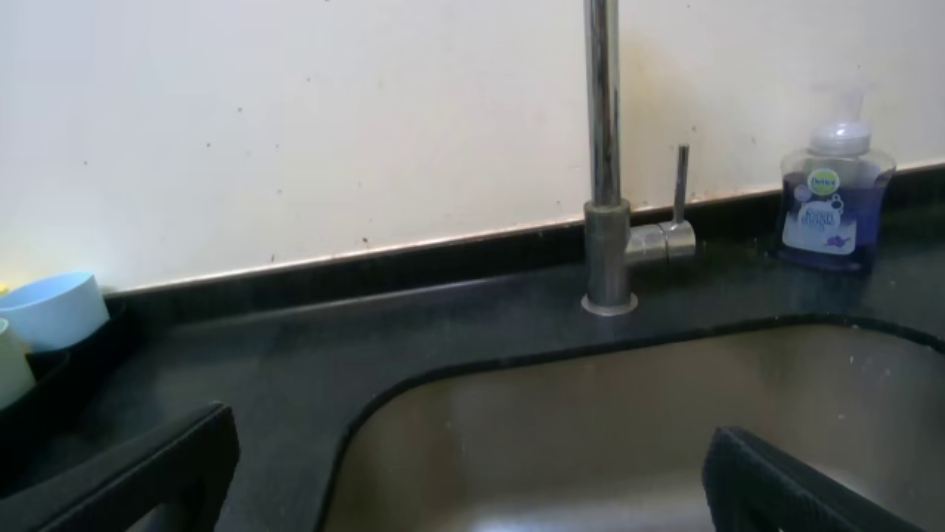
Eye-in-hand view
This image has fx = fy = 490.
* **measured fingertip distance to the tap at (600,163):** 32.5 centimeters
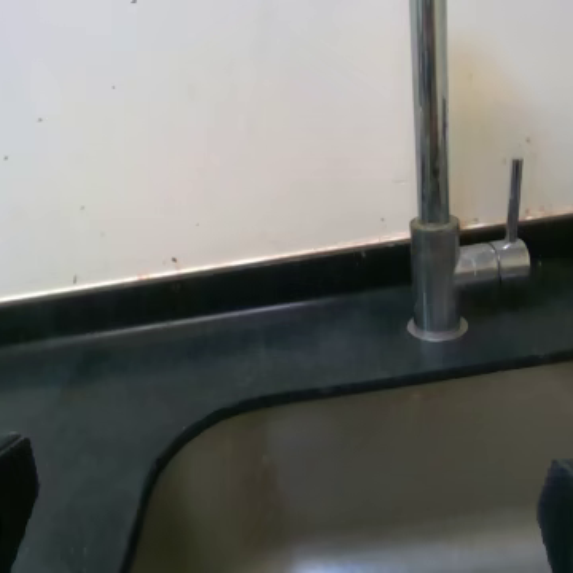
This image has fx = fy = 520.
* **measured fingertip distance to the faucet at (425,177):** 32.6 centimeters
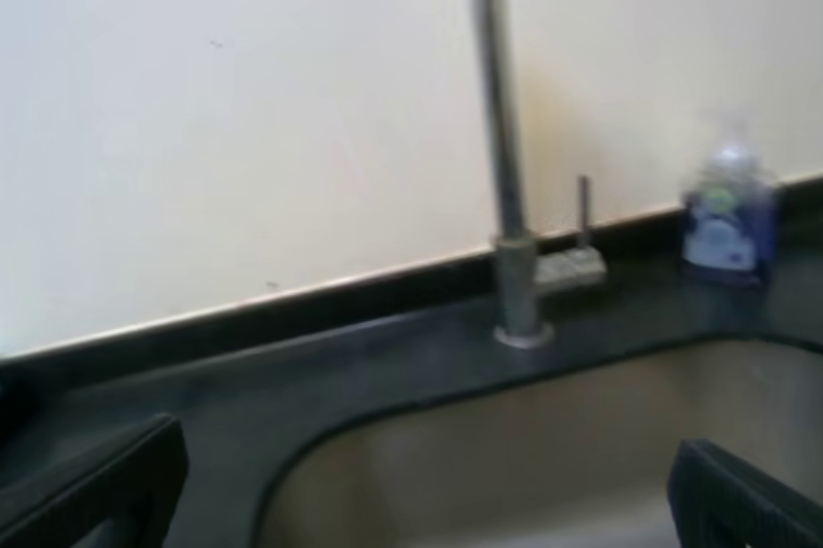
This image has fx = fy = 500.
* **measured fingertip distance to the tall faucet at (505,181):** 32.2 centimeters
